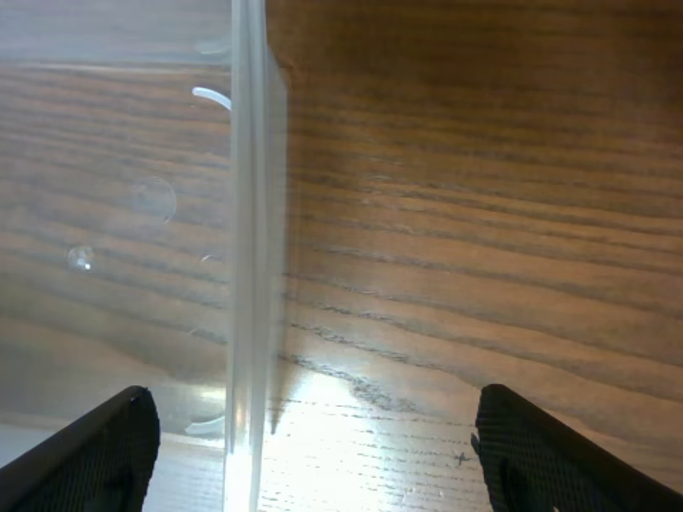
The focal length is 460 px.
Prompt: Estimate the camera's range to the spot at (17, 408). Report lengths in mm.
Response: About 204 millimeters.

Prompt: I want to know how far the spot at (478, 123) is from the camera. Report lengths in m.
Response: About 0.176 meters.

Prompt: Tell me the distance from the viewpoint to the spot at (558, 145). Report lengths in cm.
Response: About 17.6 centimeters.

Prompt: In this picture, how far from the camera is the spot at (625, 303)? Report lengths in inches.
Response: About 7.2 inches.

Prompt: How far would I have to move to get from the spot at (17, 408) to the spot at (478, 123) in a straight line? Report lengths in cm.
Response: About 23.8 centimeters.

